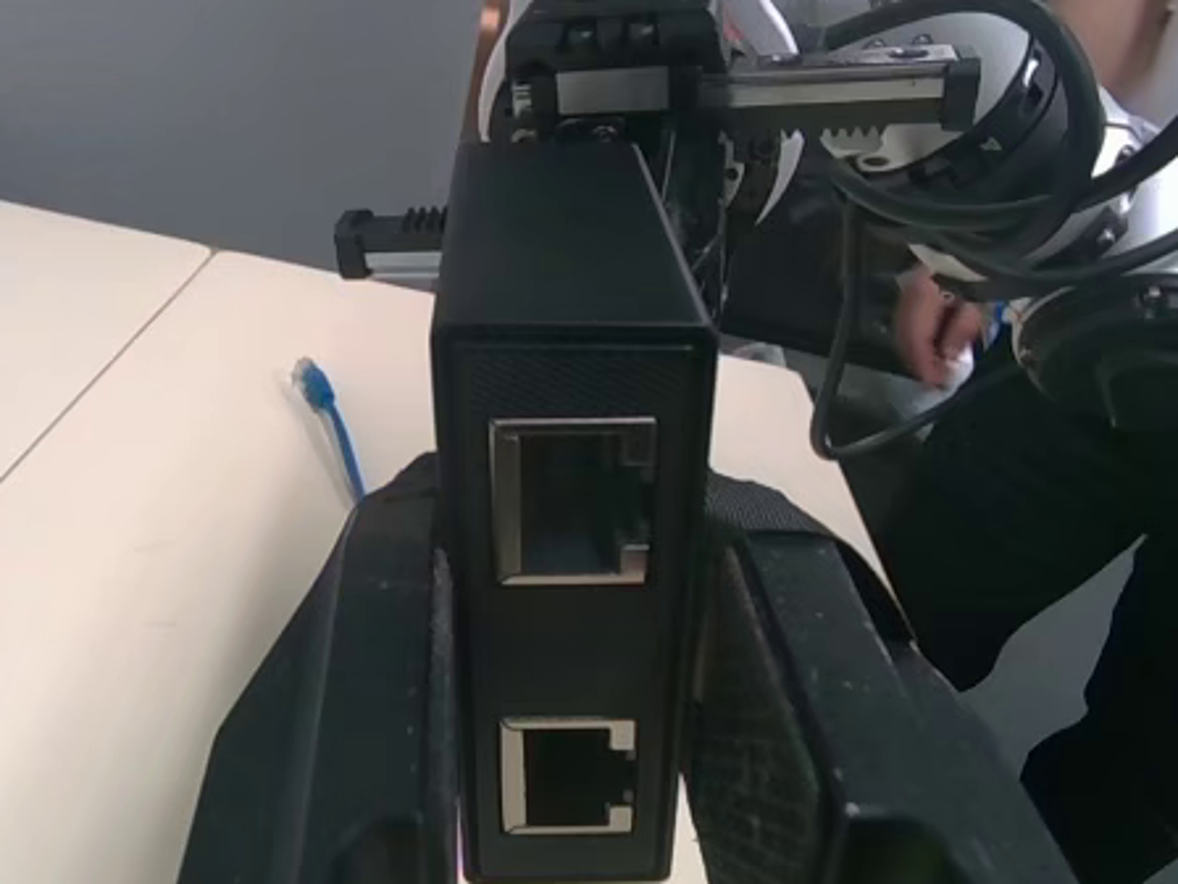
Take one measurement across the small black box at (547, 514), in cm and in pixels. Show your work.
Actual span ≈ 1.9 cm
Edges: (445, 514), (700, 514)
Span in the image = 700 - 445 = 255 px
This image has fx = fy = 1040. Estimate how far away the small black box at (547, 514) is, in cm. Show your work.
Distance from the camera = focal length × actual span / span in the image = 1040 × 1.9 / 255 = 7.7 cm
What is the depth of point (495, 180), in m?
0.110
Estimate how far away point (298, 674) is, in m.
0.067
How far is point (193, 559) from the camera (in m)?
0.396
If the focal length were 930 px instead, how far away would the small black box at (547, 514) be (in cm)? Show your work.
Distance from the camera = focal length × actual span / span in the image = 930 × 1.9 / 255 = 6.9 cm
